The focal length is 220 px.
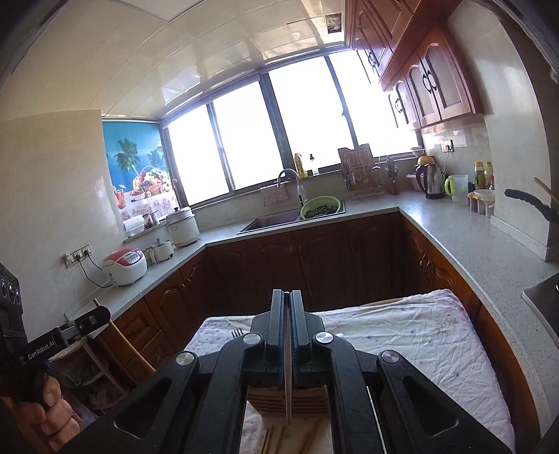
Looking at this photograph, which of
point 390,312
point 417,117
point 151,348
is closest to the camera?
point 390,312

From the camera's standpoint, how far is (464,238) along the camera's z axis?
582 mm

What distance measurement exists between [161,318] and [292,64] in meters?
2.418

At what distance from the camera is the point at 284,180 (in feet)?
6.339

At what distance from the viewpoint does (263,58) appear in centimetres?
164.4

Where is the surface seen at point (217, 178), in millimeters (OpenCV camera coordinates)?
(-682, -542, 2289)

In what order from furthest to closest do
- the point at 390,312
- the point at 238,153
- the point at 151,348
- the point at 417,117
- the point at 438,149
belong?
the point at 238,153 > the point at 438,149 > the point at 417,117 > the point at 151,348 > the point at 390,312

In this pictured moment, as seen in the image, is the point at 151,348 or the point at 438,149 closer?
the point at 151,348

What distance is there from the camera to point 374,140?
69.28 inches

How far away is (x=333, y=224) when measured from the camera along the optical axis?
1344mm

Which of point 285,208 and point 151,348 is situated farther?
point 285,208

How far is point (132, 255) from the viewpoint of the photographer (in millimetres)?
1160

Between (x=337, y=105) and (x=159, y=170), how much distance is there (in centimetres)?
200.1

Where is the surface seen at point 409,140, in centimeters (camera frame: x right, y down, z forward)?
(120.1, -82.7, 163.7)

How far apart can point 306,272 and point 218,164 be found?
1523 millimetres

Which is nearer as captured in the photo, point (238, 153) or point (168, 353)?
point (168, 353)

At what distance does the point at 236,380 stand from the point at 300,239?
1.391 m

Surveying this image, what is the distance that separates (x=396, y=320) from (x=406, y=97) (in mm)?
1419

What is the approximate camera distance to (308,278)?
149.9 centimetres

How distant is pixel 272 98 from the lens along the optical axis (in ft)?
6.183

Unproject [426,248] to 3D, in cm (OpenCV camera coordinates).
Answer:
(65.4, 8.5, 80.0)

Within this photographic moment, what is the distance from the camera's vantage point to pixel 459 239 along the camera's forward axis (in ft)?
1.930

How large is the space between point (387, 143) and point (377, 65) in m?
0.810
